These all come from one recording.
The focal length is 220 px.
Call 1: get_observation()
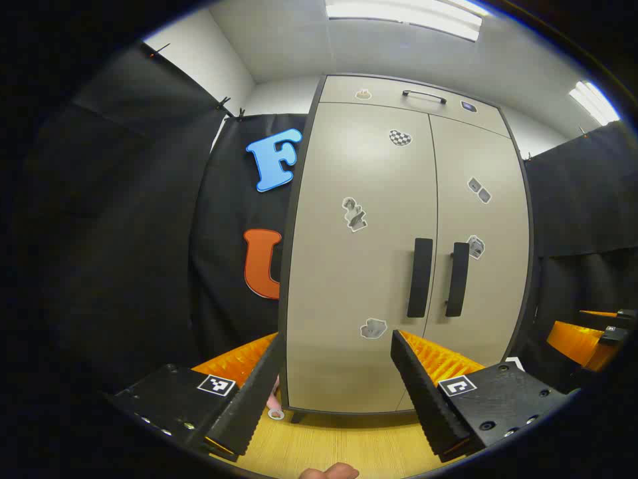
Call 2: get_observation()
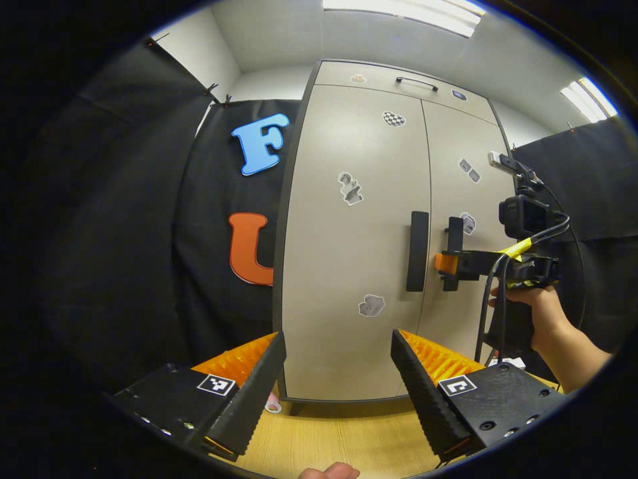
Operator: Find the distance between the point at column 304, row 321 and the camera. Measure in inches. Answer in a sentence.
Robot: The point at column 304, row 321 is at a depth of 12.8 in.
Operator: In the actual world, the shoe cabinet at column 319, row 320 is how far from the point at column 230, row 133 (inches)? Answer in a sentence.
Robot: The point at column 230, row 133 lies at a distance from the shoe cabinet at column 319, row 320 of about 36.1 in.
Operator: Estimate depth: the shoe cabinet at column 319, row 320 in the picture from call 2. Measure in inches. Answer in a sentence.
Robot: The depth of the shoe cabinet at column 319, row 320 in the picture from call 2 is 12.8 in.
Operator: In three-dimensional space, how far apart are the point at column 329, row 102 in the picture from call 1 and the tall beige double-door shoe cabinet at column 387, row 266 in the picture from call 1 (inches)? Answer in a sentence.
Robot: The direct distance between the point at column 329, row 102 in the picture from call 1 and the tall beige double-door shoe cabinet at column 387, row 266 in the picture from call 1 works out to 15.6 in.
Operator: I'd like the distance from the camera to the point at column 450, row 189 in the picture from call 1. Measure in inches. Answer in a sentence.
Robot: In camera coordinates, the point at column 450, row 189 in the picture from call 1 has a depth of 12.6 in.
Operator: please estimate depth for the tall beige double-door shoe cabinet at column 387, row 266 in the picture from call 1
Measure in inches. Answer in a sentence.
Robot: The range from the camera to the tall beige double-door shoe cabinet at column 387, row 266 in the picture from call 1 is 12.7 in.
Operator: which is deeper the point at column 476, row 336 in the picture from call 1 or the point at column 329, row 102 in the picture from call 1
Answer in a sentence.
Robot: When the point at column 476, row 336 in the picture from call 1 and the point at column 329, row 102 in the picture from call 1 are compared by camera distance, the farther is the point at column 329, row 102 in the picture from call 1.
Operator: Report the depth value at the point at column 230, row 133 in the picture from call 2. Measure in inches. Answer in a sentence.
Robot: The point at column 230, row 133 in the picture from call 2 has a depth from the camera of 30.8 in.
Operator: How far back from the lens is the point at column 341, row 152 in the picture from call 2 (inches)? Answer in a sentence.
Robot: The point at column 341, row 152 in the picture from call 2 has a depth from the camera of 13.1 in.
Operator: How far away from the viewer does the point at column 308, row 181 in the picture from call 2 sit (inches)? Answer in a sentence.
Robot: The depth of the point at column 308, row 181 in the picture from call 2 is 13.0 in.
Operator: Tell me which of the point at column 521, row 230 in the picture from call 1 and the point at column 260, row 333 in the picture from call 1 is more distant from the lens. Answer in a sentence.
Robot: For the point at column 521, row 230 in the picture from call 1 versus the point at column 260, row 333 in the picture from call 1, the deeper object is the point at column 260, row 333 in the picture from call 1.
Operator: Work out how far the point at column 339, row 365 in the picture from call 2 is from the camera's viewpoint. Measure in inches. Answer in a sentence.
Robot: From the lens, the point at column 339, row 365 in the picture from call 2 is about 12.8 in away.
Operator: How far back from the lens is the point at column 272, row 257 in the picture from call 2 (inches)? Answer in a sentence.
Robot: The distance from the camera to the point at column 272, row 257 in the picture from call 2 is 29.9 in.
